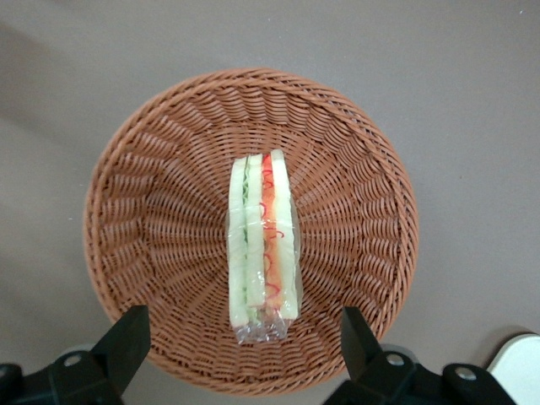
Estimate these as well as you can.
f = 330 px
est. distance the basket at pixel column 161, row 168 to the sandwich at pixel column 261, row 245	6 inches
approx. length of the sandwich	5 inches
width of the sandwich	2 inches
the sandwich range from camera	9 inches
